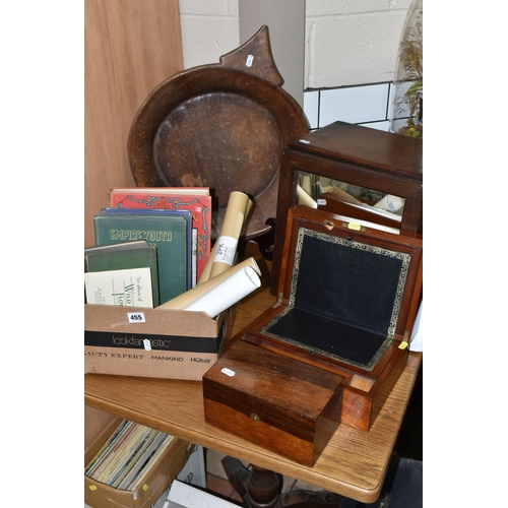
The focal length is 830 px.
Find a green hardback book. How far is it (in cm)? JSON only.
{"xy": [155, 236], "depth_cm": 188.8}
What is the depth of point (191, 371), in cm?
179.1
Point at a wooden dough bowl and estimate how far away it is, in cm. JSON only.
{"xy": [220, 130], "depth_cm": 213.9}
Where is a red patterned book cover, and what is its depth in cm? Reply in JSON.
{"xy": [175, 203], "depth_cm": 194.0}
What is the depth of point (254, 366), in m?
1.689
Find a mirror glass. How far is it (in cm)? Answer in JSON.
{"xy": [351, 201], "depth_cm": 191.0}
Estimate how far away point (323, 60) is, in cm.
228.5
